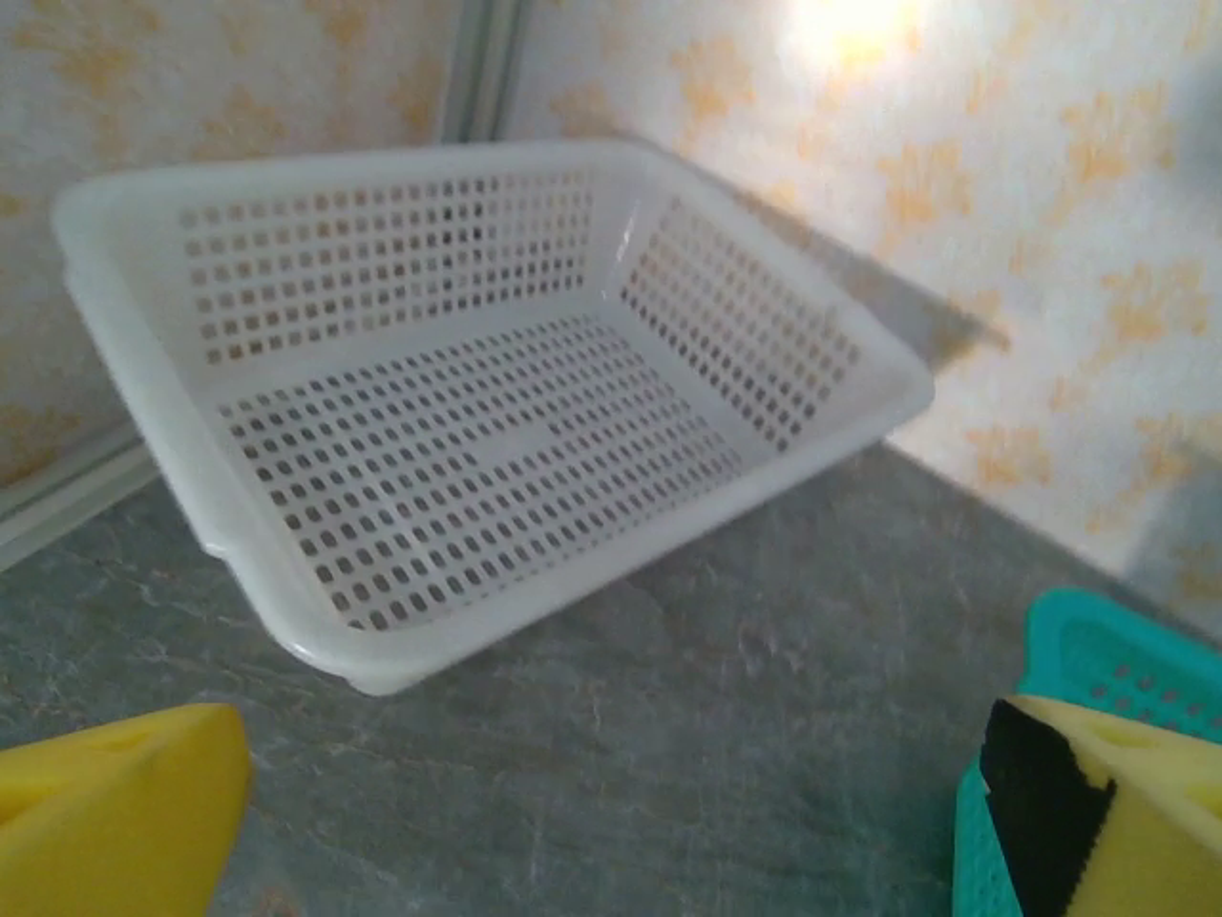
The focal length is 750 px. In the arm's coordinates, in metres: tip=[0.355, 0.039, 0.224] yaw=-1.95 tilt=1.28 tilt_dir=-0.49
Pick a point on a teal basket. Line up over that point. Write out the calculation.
Teal basket: at (1096, 654)
Where the gripper would land: below the image
Gap right in the image ≈ 0.248 m
Gap up in the image ≈ 0.125 m
Image right, in the arm's axes = (cos(yaw), sin(yaw)) = (cos(-1.95), sin(-1.95)) = (-0.370, -0.929)
Image up, in the arm's axes = (-sin(yaw), cos(yaw)) = (0.929, -0.370)
Move = gap right · image right + gap up · image up = 0.248 · (-0.370, -0.929) + 0.125 · (0.929, -0.370) = (0.024, -0.277) m
New position = tip + move = (0.355, 0.039) + (0.024, -0.277) = (0.379, -0.238) m
Length of the move = √(0.024² + (-0.277)²) = 0.278 m
Lined up to begin with (within 0.02 m)? 0.278 ≥ 0.02, so no
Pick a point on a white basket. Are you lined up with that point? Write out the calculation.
White basket: at (440, 386)
Where the gripper would land: below the image
Gap right in the image ≈ -0.036 m
Gap up in the image ≈ 0.298 m
Image right, in the arm's axes = (cos(yaw), sin(yaw)) = (cos(-1.95), sin(-1.95)) = (-0.370, -0.929)
Image up, in the arm's axes = (-sin(yaw), cos(yaw)) = (0.929, -0.370)
Move = gap right · image right + gap up · image up = -0.036 · (-0.370, -0.929) + 0.298 · (0.929, -0.370) = (0.290, -0.077) m
New position = tip + move = (0.355, 0.039) + (0.290, -0.077) = (0.645, -0.038) m
Length of the move = √(0.290² + (-0.077)²) = 0.300 m
Lined up (within 0.02 m)? 0.300 ≥ 0.02, so no
